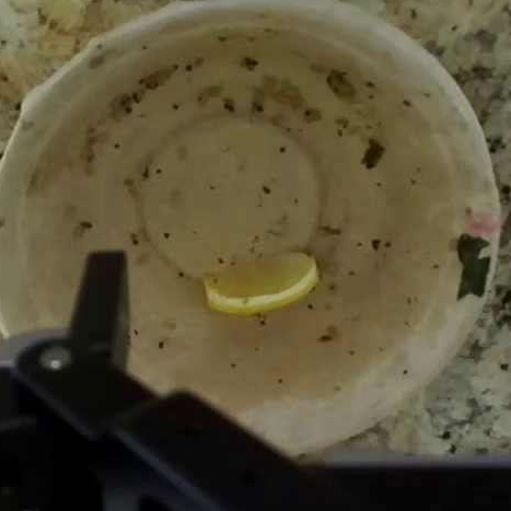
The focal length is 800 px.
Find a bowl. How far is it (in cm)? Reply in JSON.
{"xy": [254, 129], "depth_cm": 35.9}
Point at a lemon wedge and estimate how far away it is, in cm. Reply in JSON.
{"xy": [264, 285], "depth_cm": 37.2}
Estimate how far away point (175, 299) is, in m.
0.389
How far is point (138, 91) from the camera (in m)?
0.339
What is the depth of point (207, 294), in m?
0.381
